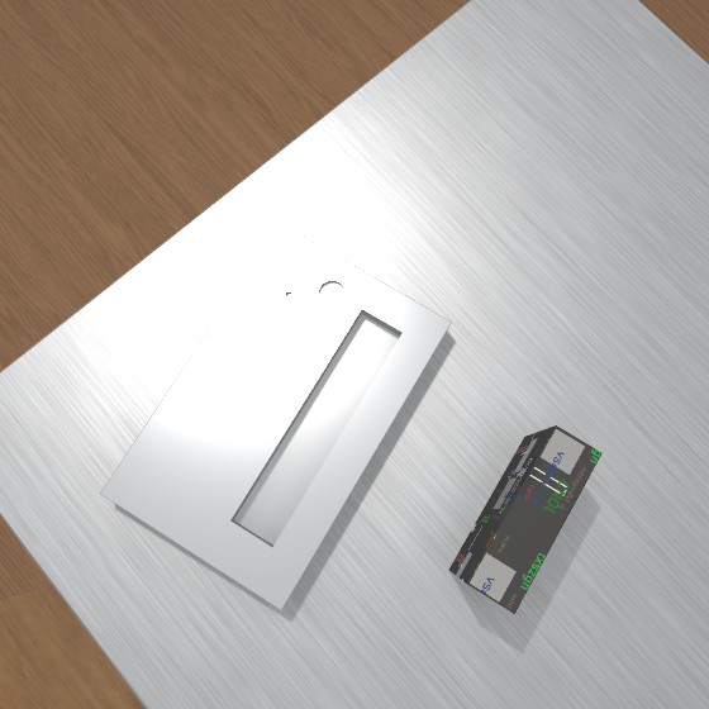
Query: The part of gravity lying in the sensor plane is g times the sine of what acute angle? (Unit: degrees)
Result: 12°
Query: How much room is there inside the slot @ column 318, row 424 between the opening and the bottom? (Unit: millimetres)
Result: 13 millimeters
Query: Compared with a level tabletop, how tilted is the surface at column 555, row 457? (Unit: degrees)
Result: 0°
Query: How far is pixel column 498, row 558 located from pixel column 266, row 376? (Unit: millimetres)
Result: 186 millimeters
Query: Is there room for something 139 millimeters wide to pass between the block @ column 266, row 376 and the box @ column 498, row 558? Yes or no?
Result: No
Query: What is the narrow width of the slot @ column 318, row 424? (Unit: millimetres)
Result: 32 millimeters
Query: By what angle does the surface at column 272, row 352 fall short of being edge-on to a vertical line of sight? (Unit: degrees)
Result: 90°
